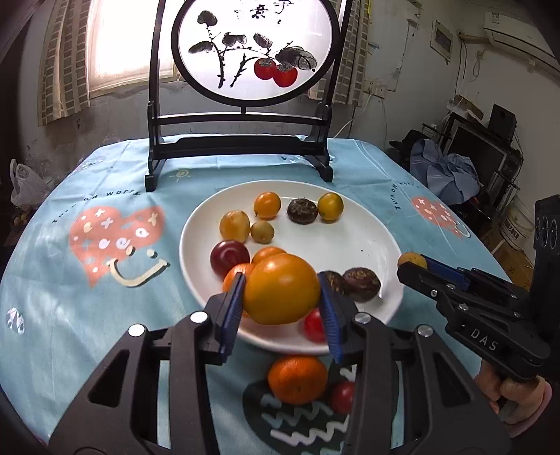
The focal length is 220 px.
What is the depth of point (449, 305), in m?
0.096
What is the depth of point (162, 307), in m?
0.172
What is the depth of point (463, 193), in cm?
73.2
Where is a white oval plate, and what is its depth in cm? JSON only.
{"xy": [358, 240], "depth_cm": 28.7}
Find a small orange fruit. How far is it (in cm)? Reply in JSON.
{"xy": [296, 378], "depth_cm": 12.0}
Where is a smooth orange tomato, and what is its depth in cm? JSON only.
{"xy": [282, 288], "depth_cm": 10.1}
